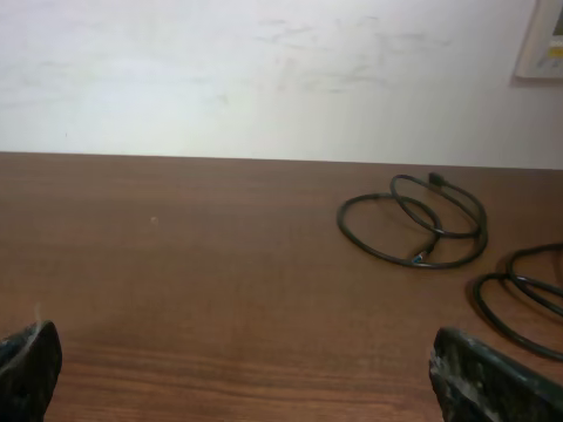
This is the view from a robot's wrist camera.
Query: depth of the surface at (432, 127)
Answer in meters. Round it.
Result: 0.60
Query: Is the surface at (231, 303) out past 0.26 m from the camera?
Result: yes
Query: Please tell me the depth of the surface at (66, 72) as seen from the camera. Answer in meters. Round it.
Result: 0.55
